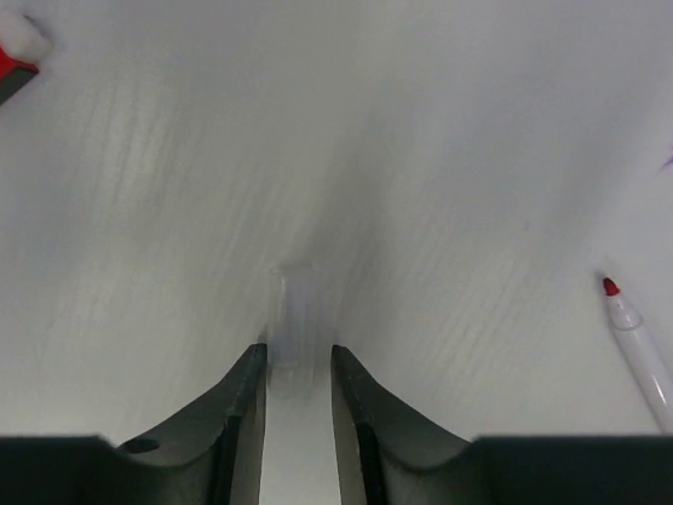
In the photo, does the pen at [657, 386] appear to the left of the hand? Nope.
